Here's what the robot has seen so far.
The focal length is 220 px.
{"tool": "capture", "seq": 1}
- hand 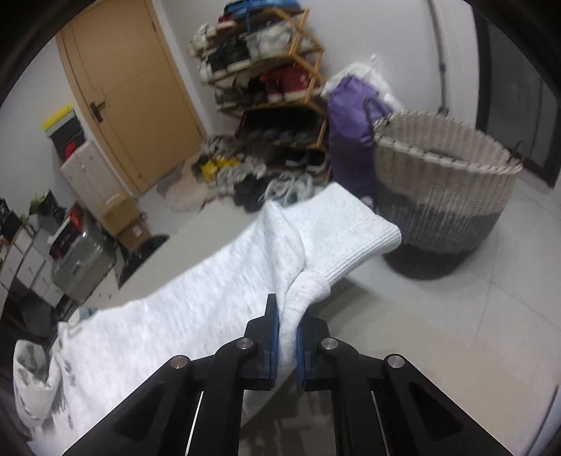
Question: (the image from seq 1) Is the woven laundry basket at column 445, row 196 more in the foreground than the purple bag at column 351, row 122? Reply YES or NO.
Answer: YES.

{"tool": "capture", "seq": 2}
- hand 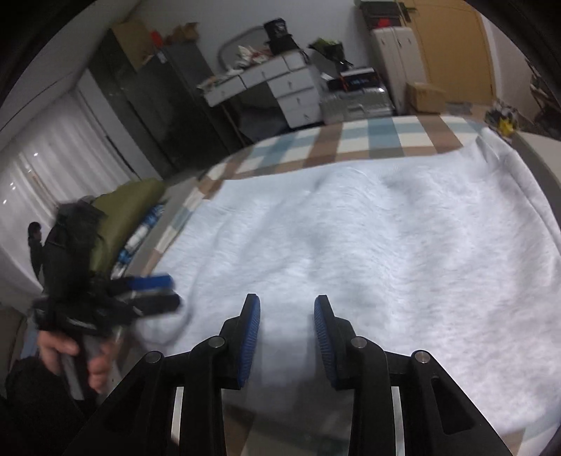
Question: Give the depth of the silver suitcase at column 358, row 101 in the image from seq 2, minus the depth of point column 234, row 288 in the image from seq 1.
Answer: 90.2 cm.

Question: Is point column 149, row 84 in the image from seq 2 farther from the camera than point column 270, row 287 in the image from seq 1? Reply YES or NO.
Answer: YES.

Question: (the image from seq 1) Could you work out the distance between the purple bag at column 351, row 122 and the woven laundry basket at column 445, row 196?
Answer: Approximately 44.0 cm.

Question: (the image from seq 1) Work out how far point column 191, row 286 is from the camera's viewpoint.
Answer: Approximately 17.3 cm.

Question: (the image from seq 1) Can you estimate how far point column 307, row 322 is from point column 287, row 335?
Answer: Approximately 1.2 cm.

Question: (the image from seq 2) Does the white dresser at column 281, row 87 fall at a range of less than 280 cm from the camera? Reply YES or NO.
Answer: YES.

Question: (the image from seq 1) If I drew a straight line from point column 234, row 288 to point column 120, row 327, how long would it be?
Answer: Approximately 13.8 cm.

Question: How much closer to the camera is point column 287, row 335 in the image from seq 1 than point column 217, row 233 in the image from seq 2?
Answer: 20.1 cm.

